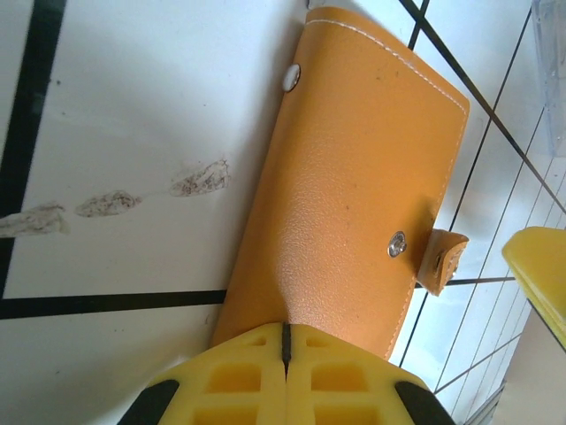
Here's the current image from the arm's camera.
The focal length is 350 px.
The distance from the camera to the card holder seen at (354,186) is 93 millimeters.
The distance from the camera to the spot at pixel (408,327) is 198 millimeters.
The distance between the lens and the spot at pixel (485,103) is 179 millimeters.
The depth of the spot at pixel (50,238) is 62 millimeters.
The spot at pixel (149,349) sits 84 millimeters from the camera.
